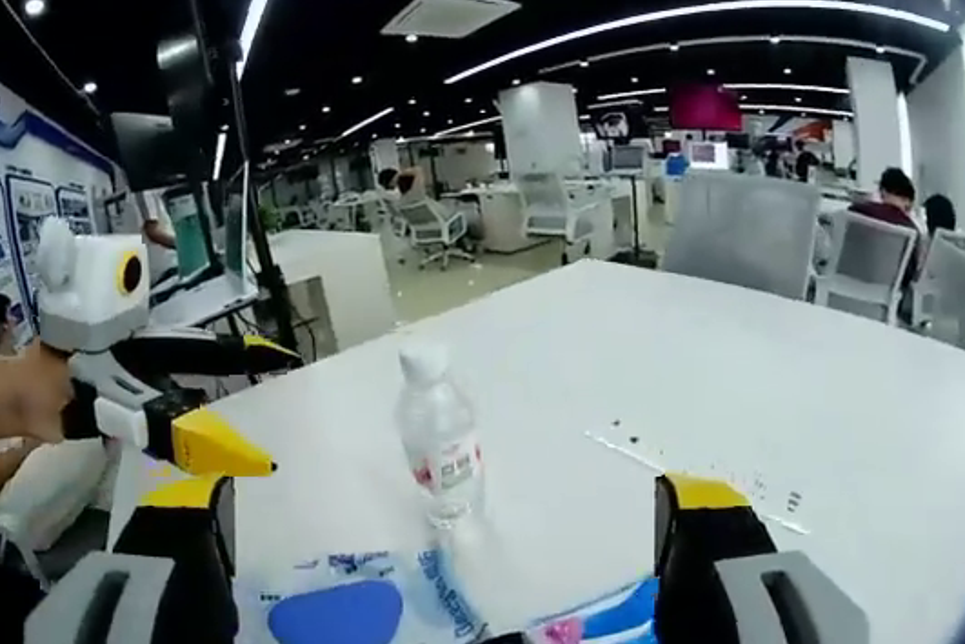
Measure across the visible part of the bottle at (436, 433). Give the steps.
Real size ≈ 5.5 cm
Endpoints: (405, 444), (474, 421)
Size in the image = √((474 − 405)² + (444 − 421)²) = 73 px
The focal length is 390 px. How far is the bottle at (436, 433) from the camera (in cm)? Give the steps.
Depth = focal length × real size ÷ size in the image = 390 × 5.5 ÷ 73 = 29.4 cm
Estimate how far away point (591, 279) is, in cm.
89.8
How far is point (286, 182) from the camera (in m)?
5.137
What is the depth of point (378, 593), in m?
0.241
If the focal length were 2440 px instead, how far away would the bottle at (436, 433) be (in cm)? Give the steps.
Depth = focal length × real size ÷ size in the image = 2440 × 5.5 ÷ 73 = 183.8 cm
